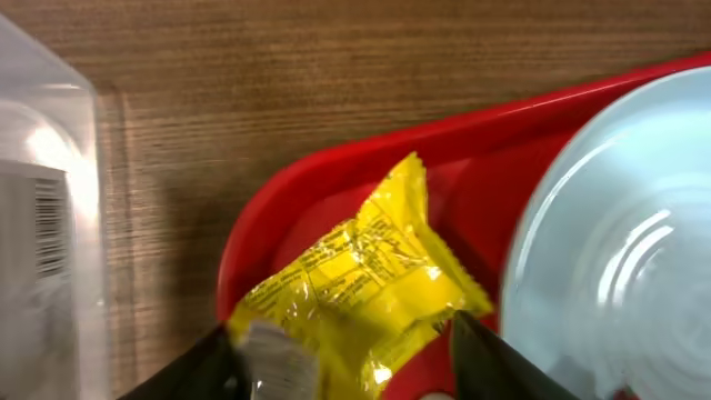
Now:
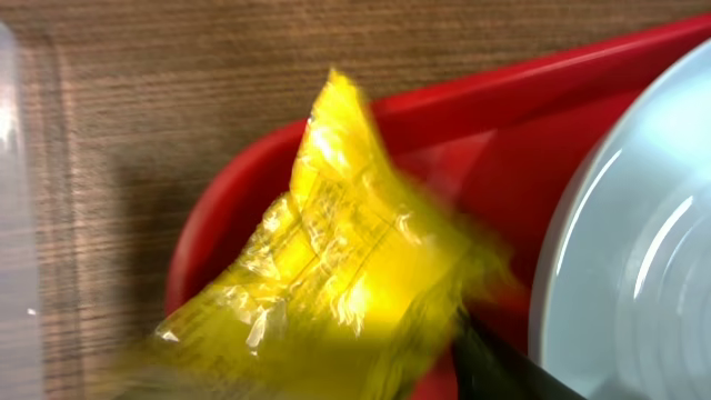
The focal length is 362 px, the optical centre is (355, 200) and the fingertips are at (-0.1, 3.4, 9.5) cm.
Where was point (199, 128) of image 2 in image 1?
[232, 157]
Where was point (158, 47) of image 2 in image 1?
[200, 94]
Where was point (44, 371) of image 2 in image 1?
[108, 352]
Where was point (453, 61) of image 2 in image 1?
[434, 105]
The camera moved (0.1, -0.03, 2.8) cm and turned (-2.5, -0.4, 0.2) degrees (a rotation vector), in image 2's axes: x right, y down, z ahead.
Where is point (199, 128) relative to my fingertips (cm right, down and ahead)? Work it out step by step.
In image 1: (232, 157)
Lens distortion: small
Without the rotation = (232, 157) rotated by (2.5, 0.4, -0.2) degrees = (234, 141)
Disparity in x = 234 − 199 = 35 px
Pixels from centre = 234 − 355 = -121 px
Depth = (focal length × move right − pixels from centre × move ahead) / disparity = (362 × 0.1 − (-121) × 2.8) / 35 = (36.2 − (-338.8)) / 35 = 375 / 35 = 10.7 cm
Right of the camera = (x − centre x) × depth / focal length = (199 − 355) × 10.7 / 362 = -4.6 cm
Down from the camera = (y − centre y) × depth / focal length = (128 − 200) × 10.7 / 362 = -2.1 cm
Offset = (right, down, depth) − fingertips = (-4.6, -2.1, 10.7) − (-0.1, 3.4, 9.5) = (-4.5, -5.5, 1.2) cm
Between the fingers? no
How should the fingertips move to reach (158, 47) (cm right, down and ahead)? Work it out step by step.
In image 1: (200, 94)
Lens distortion: small
Without the rotation = (200, 94) rotated by (2.5, 0.4, -0.2) degrees = (200, 78)
Disparity in x = 200 − 158 = 42 px
Pixels from centre = 200 − 355 = -155 px
Depth = (focal length × move right − pixels from centre × move ahead) / disparity = (362 × 0.1 − (-155) × 2.8) / 42 = (36.2 − (-434)) / 42 = 470.2 / 42 = 11.2 cm
Right of the camera = (x − centre x) × depth / focal length = (158 − 355) × 11.2 / 362 = -6.1 cm
Down from the camera = (y − centre y) × depth / focal length = (47 − 200) × 11.2 / 362 = -4.7 cm
Offset = (right, down, depth) − fingertips = (-6.1, -4.7, 11.2) − (-0.1, 3.4, 9.5) = (-6.0, -8.1, 1.7) cm
Between the fingers? no
